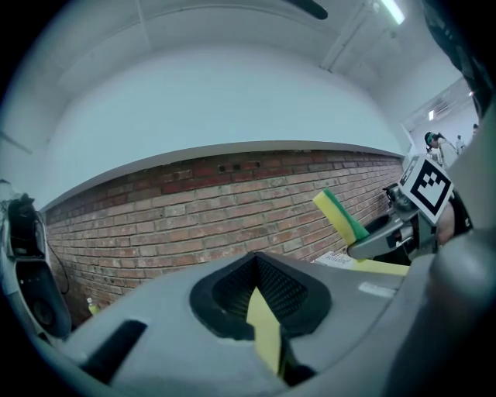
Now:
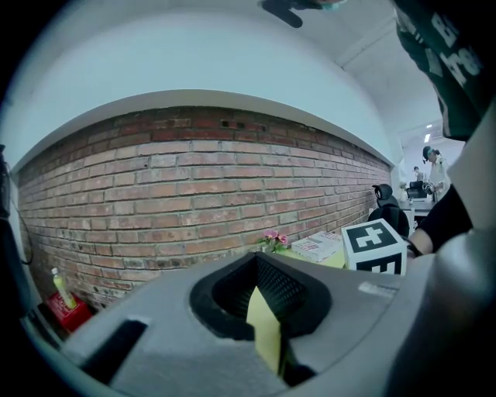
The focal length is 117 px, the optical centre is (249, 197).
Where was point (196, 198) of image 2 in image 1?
[206, 240]
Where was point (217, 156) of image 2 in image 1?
[219, 200]
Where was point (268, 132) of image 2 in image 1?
[263, 167]
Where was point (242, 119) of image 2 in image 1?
[237, 161]
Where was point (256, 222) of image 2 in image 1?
hidden
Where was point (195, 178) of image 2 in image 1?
[203, 223]
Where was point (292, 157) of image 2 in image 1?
[290, 186]
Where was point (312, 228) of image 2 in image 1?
[319, 250]
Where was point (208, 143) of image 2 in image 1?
[210, 189]
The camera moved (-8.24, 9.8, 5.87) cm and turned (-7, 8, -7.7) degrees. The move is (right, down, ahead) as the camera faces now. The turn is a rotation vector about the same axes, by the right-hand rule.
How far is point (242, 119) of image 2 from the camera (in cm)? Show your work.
Match in image 1: (237, 161)
Lens distortion: too large to triangulate
Estimated depth ~ 50.5 cm
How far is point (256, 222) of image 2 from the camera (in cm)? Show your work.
Match in image 1: hidden, so can't triangulate
Estimated depth ~ 50.6 cm
